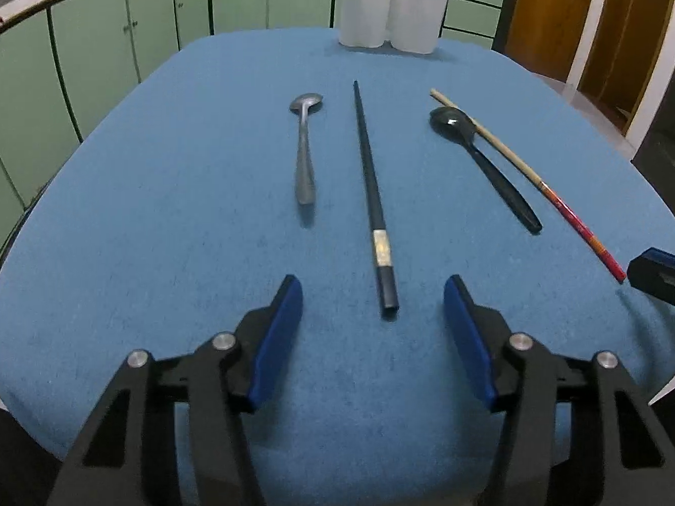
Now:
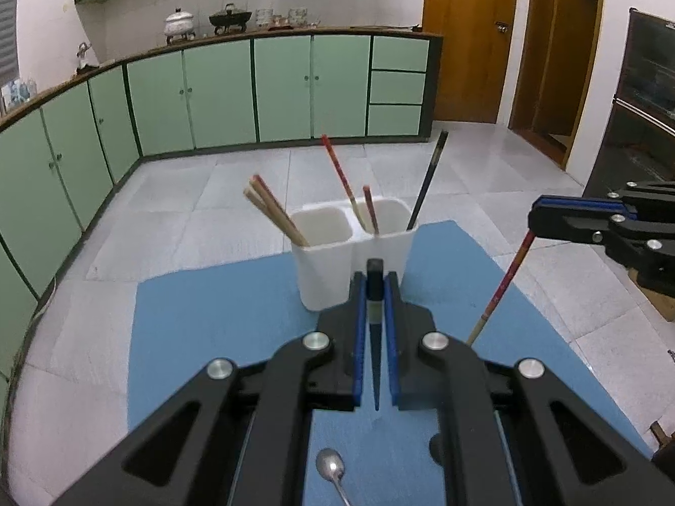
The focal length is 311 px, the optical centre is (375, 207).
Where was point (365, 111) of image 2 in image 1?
[438, 32]
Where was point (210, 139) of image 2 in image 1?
hidden
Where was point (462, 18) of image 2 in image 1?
out of view
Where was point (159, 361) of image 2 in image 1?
[187, 63]
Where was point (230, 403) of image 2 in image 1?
on the gripper
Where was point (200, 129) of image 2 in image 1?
[275, 25]
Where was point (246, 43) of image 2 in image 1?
out of view
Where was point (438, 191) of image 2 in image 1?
hidden
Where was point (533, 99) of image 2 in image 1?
[604, 67]
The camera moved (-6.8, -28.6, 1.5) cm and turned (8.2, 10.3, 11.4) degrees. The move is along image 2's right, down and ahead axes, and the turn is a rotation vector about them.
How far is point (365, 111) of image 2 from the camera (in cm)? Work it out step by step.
Match in image 1: (438, 32)
Lens distortion: too large to triangulate
Estimated depth ≈ 197.9 cm
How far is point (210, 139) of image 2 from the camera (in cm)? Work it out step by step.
Match in image 1: hidden, so can't triangulate
Estimated depth ≈ 184.9 cm
